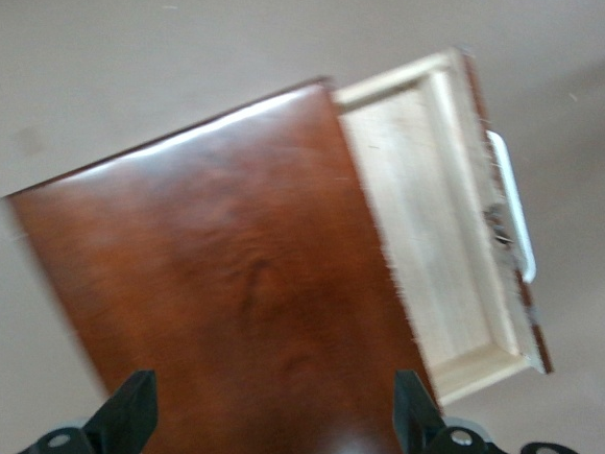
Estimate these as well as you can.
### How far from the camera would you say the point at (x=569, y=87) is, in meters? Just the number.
0.540

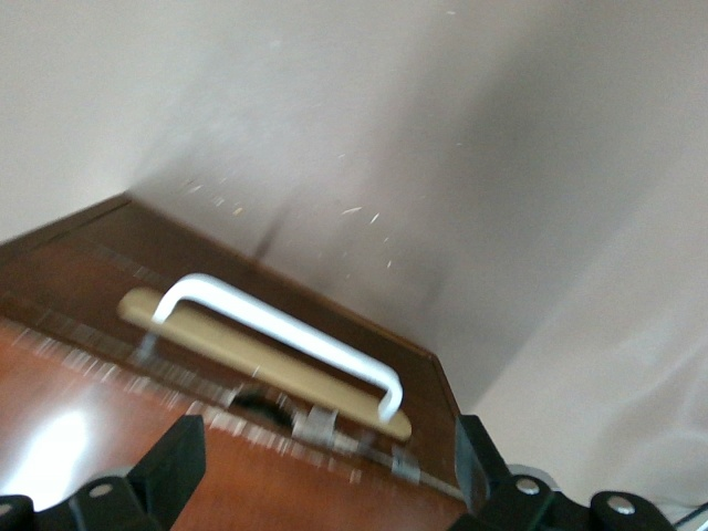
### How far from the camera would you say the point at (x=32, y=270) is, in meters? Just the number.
0.229

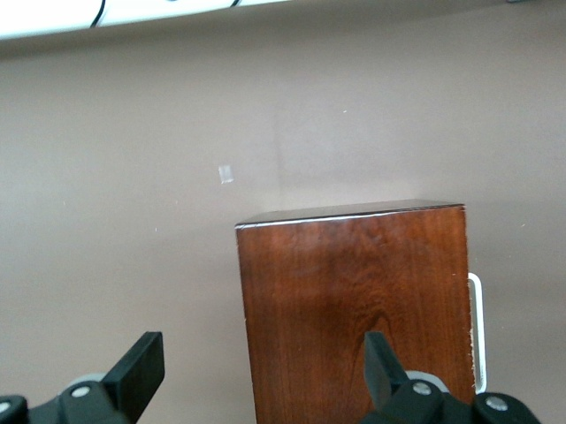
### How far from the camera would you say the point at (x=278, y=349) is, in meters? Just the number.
0.400

